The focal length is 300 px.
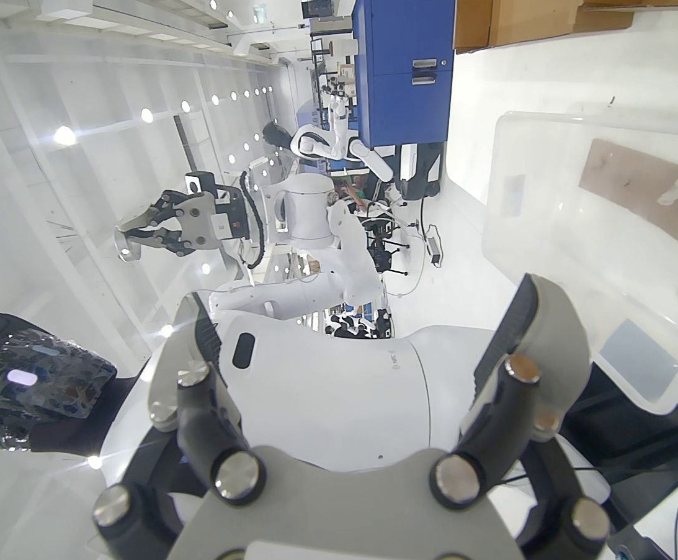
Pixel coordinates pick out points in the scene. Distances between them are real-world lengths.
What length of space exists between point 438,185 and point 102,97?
181.25 inches

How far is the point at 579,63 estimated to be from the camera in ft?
1.101

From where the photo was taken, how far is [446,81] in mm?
1281

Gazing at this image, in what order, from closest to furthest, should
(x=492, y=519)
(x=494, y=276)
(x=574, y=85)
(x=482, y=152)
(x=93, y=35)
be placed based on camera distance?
1. (x=492, y=519)
2. (x=574, y=85)
3. (x=482, y=152)
4. (x=494, y=276)
5. (x=93, y=35)

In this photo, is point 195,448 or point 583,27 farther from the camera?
point 583,27

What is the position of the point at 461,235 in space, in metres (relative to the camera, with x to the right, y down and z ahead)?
(0.938, -0.332, 2.196)

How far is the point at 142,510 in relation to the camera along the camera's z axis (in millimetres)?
64

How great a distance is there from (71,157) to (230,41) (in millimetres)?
5210

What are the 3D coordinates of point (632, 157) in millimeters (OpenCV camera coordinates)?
(308, -128, 288)

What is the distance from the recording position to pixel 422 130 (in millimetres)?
1381

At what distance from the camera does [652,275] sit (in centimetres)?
28.2

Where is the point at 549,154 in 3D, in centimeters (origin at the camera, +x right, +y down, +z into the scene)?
(28.8, -17.0, 38.8)

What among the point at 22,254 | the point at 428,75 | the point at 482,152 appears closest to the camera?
the point at 482,152

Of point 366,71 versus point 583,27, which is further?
point 366,71

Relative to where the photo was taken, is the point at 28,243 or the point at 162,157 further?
the point at 162,157

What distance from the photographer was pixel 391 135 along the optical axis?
1384mm

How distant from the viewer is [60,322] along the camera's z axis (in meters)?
3.123

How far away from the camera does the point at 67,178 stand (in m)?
3.316

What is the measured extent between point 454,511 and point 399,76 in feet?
5.096

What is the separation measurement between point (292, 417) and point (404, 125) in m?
1.385

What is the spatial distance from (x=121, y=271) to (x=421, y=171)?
13.228 ft

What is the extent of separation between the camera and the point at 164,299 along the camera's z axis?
4.626 meters

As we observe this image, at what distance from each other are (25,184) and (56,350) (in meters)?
3.877
